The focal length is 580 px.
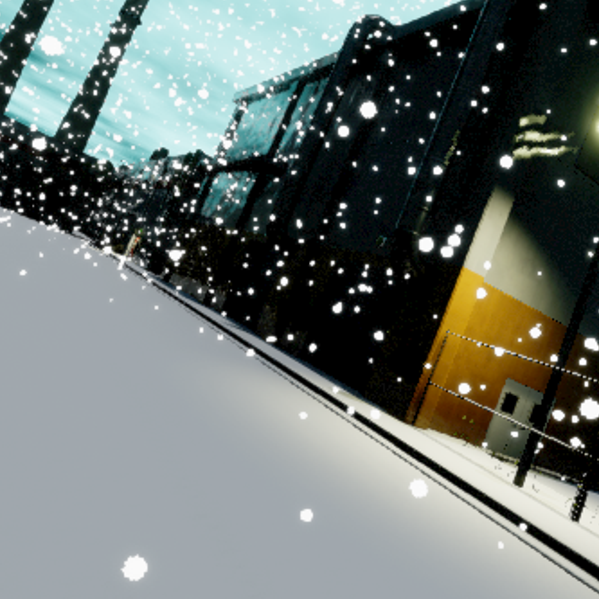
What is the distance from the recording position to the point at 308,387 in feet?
58.3

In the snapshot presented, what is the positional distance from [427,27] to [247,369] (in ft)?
54.1

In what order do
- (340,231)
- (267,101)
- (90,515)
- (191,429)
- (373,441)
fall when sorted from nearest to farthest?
(90,515), (191,429), (373,441), (340,231), (267,101)

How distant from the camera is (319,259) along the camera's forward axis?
2578cm

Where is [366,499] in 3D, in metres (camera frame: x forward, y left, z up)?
(8.64, -1.00, -2.87)

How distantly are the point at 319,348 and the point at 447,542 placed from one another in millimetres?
15816

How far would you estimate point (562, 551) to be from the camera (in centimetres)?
970

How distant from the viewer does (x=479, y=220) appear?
1724 cm

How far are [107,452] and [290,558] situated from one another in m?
2.25

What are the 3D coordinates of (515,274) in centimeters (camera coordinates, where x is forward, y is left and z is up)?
(1884, -726, 89)

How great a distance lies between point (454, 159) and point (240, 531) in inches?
597

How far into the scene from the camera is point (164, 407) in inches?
361

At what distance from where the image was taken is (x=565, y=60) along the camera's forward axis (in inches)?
694

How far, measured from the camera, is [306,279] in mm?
26114

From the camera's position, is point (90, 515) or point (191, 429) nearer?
point (90, 515)

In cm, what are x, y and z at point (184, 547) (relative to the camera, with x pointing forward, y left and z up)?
(502, 93, -202)

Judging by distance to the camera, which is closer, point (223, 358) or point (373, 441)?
point (373, 441)

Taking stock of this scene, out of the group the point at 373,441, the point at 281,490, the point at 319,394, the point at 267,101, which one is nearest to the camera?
the point at 281,490

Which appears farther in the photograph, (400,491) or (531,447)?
(531,447)

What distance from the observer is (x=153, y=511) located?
5.43 m

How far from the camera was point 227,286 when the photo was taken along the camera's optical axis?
33722mm

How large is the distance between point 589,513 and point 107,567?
44.4 feet

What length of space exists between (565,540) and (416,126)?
1719cm
